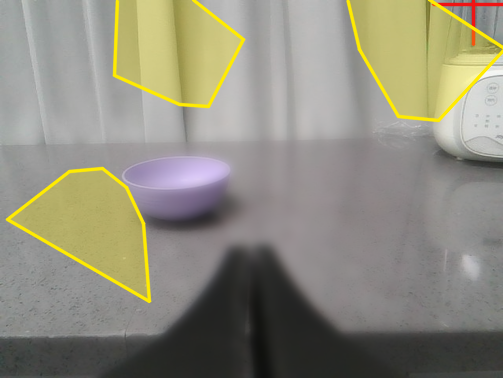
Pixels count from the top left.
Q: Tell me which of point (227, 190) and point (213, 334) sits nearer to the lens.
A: Point (213, 334)
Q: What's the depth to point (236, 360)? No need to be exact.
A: About 6 centimeters
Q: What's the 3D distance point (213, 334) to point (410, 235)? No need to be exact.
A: About 41 centimeters
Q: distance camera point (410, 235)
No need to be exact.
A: About 44 centimeters
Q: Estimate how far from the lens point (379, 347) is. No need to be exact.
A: About 30 centimeters
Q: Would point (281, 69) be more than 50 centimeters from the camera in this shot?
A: Yes
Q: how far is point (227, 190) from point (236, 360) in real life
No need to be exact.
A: About 53 centimeters
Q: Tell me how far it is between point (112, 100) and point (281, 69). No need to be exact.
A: About 39 centimeters
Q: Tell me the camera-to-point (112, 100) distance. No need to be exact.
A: About 88 centimeters
